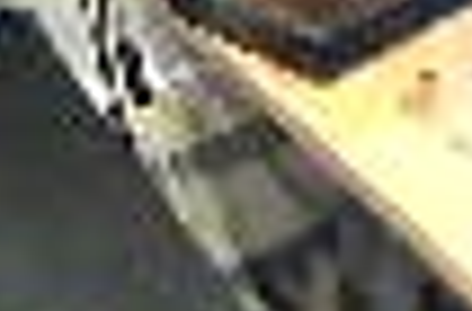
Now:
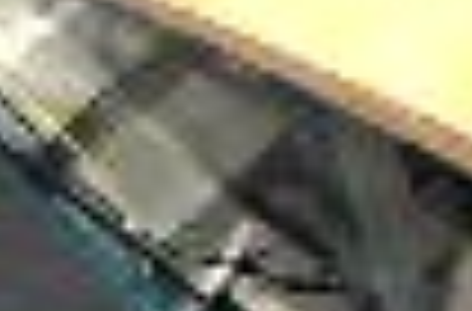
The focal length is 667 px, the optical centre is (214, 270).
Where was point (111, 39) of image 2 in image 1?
[206, 109]
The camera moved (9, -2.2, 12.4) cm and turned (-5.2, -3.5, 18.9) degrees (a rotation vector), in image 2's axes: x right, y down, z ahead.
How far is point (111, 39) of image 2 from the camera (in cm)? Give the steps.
Same point in image 1: (206, 109)
Lens distortion: too large to triangulate
Depth by eye: about 85.1 cm
